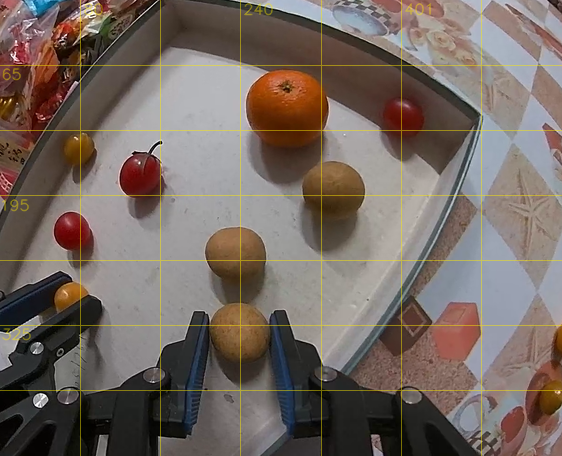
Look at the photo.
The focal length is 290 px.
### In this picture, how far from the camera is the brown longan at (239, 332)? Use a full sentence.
The camera sees the brown longan at (239, 332) at a depth of 10 centimetres.

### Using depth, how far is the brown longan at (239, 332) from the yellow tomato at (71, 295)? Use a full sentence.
The distance of the brown longan at (239, 332) from the yellow tomato at (71, 295) is about 10 centimetres.

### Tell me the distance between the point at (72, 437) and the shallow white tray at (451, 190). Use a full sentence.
The distance from the point at (72, 437) to the shallow white tray at (451, 190) is 15 centimetres.

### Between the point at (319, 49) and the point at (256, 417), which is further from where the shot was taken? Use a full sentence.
Measured from the camera, the farther of the point at (256, 417) and the point at (319, 49) is the point at (319, 49).

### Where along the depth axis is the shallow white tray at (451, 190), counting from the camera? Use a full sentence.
Seen from the camera, the shallow white tray at (451, 190) lies at a depth of 10 centimetres.

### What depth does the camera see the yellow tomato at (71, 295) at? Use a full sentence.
From where the picture was taken, the yellow tomato at (71, 295) is about 12 centimetres away.

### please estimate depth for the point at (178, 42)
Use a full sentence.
In this image, the depth of the point at (178, 42) is roughly 17 centimetres.

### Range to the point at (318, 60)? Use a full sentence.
The point at (318, 60) is at a depth of 14 centimetres.

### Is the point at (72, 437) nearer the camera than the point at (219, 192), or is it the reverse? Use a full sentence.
The point at (72, 437) and the point at (219, 192) differ in depth, and the closer of them is the point at (72, 437).

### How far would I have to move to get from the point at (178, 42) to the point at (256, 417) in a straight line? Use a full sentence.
A string stretched from the point at (178, 42) to the point at (256, 417) would measure 24 centimetres.

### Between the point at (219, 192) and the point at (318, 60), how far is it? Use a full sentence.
Between the point at (318, 60) and the point at (219, 192), the distance is 10 centimetres.

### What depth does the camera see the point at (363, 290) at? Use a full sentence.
Relative to the camera, the point at (363, 290) sits at a depth of 13 centimetres.

